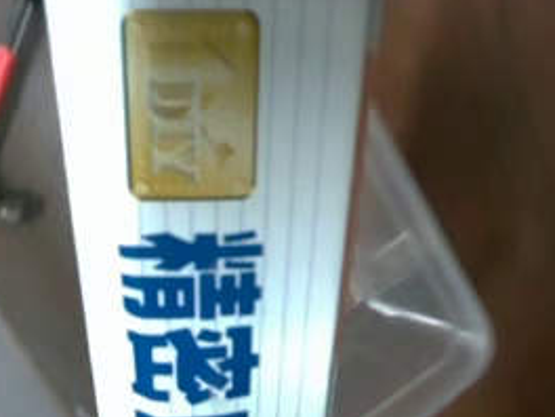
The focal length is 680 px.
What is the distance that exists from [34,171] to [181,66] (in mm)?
294

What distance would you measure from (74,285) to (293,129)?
0.972ft

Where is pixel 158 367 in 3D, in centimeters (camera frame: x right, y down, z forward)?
(-1.0, 1.3, 5.5)

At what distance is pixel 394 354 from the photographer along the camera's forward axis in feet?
1.22

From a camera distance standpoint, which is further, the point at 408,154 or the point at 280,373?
the point at 408,154

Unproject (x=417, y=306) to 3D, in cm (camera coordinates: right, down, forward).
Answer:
(7.3, 5.2, 37.4)

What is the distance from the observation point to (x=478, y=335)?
1.259 ft

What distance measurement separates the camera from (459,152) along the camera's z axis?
377mm

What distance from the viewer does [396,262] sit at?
369 mm

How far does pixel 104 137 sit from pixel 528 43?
37.7cm

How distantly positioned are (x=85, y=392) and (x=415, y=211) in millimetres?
194

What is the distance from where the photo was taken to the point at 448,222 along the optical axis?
377mm

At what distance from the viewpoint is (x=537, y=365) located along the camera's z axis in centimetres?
39.4

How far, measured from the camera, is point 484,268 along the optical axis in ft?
1.26

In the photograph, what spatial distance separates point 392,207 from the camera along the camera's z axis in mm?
368

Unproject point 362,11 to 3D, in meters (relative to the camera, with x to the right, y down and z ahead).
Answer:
(0.006, -0.014, 0.048)

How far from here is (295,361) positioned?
0.06 m

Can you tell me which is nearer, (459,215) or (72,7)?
(72,7)

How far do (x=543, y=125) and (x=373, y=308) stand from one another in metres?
0.14

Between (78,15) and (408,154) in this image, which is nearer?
(78,15)
